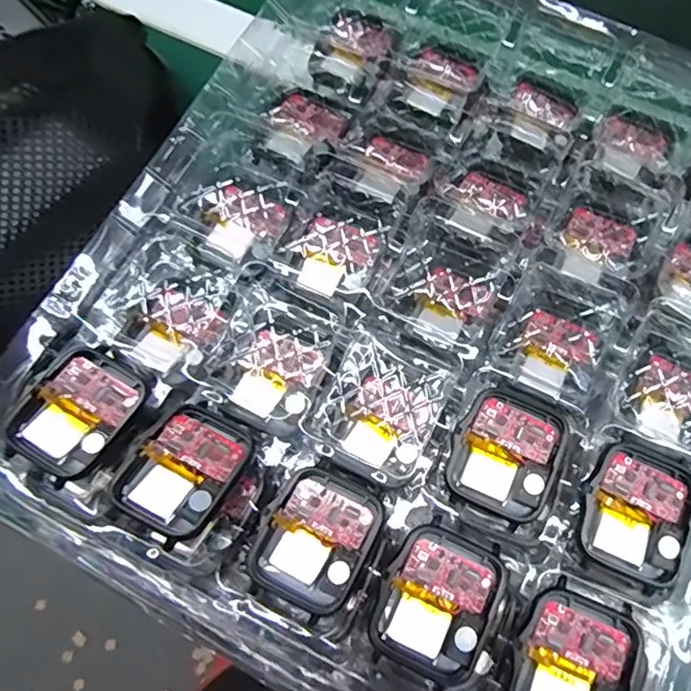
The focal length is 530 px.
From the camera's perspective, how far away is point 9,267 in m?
0.288

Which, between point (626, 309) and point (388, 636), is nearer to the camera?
point (388, 636)

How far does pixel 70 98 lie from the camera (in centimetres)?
28.8

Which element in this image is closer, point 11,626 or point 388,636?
point 388,636

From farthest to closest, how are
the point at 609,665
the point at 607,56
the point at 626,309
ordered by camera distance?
the point at 607,56, the point at 626,309, the point at 609,665

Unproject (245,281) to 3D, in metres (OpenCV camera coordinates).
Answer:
(-0.039, -0.026, 0.233)

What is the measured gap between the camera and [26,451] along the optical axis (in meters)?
0.210

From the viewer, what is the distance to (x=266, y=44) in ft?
0.858

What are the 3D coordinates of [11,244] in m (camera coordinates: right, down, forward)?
(-0.154, -0.047, 0.286)

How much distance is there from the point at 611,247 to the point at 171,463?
20.2 cm

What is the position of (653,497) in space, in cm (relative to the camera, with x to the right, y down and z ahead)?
(10.9, 5.4, 16.8)

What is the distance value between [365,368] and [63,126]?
0.193 meters

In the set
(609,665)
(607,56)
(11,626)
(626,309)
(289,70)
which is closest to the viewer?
(609,665)

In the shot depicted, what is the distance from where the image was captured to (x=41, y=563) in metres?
0.987

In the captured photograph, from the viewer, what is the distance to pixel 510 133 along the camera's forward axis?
0.790 ft

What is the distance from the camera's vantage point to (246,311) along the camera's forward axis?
0.229m

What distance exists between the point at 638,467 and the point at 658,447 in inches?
0.48

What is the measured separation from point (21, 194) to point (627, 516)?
0.986 feet

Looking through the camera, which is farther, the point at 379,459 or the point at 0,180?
the point at 0,180

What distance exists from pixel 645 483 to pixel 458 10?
23.3 centimetres

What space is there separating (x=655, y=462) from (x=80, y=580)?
1.025 meters

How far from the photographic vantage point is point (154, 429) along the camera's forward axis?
20.6cm

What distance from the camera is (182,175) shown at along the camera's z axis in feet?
0.813
